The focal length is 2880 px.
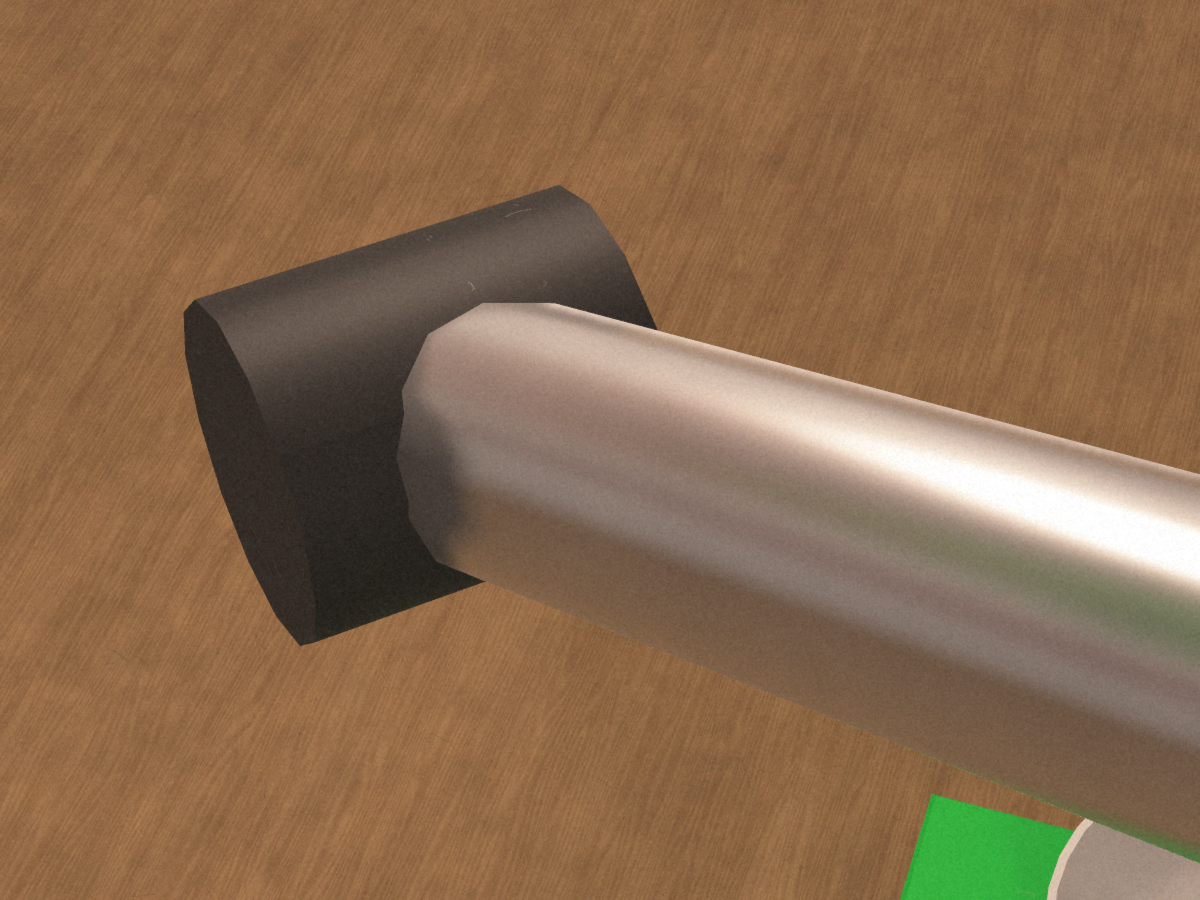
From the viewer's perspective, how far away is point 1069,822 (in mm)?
2031

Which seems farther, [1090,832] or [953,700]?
[1090,832]

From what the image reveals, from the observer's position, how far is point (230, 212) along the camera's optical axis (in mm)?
2458

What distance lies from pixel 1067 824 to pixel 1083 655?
159.9 cm

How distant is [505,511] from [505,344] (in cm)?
3.9

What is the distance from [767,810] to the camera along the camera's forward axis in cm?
203.7

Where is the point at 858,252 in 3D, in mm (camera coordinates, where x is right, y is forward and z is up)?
(218, 2427, 166)

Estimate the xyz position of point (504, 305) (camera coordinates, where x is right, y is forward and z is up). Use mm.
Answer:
(-21, 623, 31)

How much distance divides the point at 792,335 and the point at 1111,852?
1364mm

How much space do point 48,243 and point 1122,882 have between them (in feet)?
5.201

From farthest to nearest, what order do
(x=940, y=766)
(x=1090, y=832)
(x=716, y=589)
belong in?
1. (x=940, y=766)
2. (x=1090, y=832)
3. (x=716, y=589)

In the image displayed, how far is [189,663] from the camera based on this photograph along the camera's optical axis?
212.5 centimetres

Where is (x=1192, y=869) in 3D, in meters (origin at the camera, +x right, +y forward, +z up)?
(0.213, 1.035, -0.151)

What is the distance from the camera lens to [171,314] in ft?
7.787

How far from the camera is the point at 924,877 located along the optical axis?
1063 mm

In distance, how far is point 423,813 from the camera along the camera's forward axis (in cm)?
203.4

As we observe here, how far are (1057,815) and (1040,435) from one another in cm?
155.9

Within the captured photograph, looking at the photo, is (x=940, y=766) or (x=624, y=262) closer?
(x=624, y=262)

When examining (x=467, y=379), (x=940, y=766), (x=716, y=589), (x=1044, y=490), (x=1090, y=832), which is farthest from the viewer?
(x=940, y=766)

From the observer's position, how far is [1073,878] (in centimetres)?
99.9

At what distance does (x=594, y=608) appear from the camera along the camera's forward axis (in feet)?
1.897

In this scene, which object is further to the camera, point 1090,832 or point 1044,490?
point 1090,832

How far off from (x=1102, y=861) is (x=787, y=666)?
516 mm
